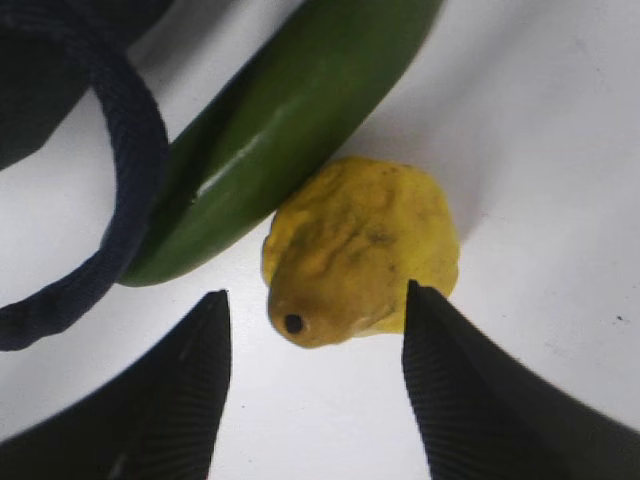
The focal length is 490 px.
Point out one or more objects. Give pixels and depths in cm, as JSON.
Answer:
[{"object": "pear", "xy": [366, 251], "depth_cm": 15.0}]

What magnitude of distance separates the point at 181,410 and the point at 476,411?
48 mm

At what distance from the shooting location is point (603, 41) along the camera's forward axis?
19.4cm

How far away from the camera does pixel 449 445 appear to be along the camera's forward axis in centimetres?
9.0

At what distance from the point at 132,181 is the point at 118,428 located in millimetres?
90

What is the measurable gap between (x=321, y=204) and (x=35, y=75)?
100mm

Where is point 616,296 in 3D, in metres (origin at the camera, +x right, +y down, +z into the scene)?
(0.125, 0.032, 0.210)

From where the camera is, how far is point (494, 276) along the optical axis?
21.4 cm

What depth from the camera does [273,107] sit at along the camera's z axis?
0.168 meters

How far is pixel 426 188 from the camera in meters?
0.170

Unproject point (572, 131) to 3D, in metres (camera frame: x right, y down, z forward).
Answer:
(0.102, -0.037, 0.201)

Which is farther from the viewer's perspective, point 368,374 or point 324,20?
point 368,374

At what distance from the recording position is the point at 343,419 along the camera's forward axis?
0.234m

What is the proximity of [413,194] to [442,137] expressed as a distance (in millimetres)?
55

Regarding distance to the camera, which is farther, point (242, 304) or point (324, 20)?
point (242, 304)

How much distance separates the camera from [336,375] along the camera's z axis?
0.757 ft

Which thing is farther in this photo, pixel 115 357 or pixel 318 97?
pixel 115 357

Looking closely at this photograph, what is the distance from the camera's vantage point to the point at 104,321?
24.0 centimetres
